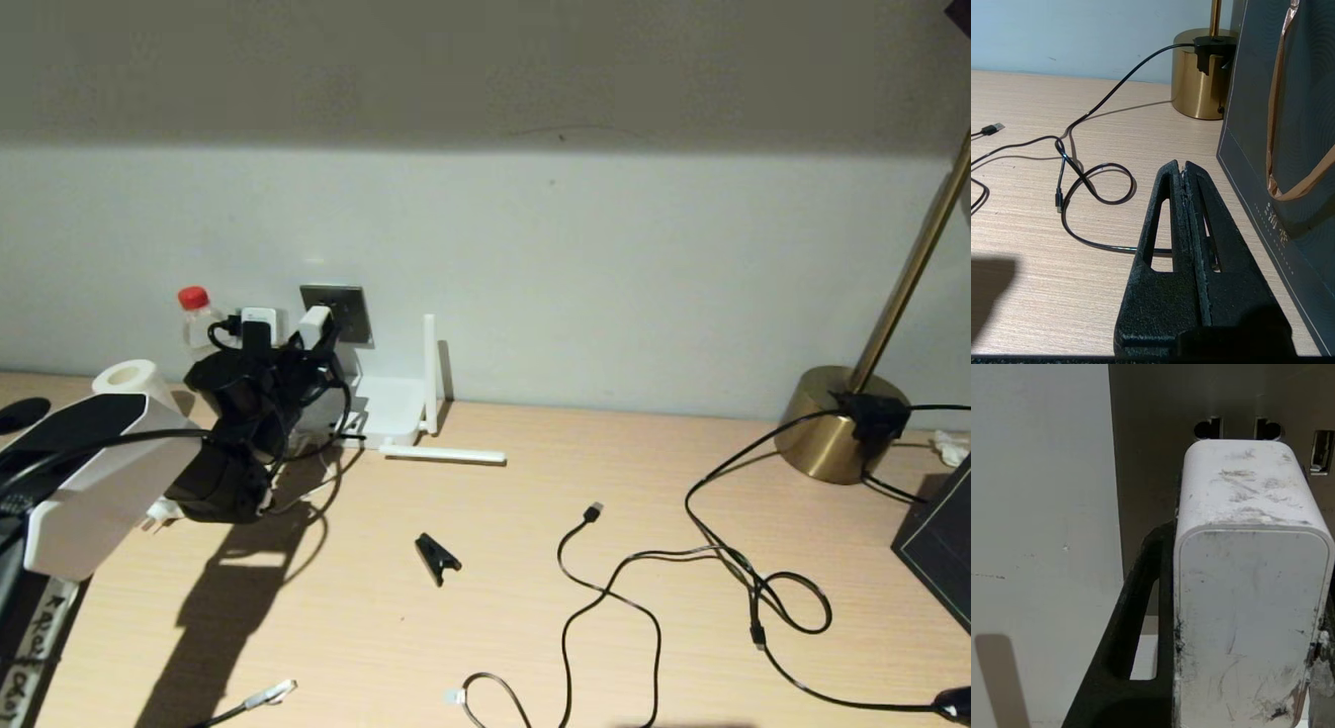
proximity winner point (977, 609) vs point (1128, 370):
point (1128, 370)
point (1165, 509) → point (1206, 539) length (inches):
2.5
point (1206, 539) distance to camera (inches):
3.3
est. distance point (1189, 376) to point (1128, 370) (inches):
0.7
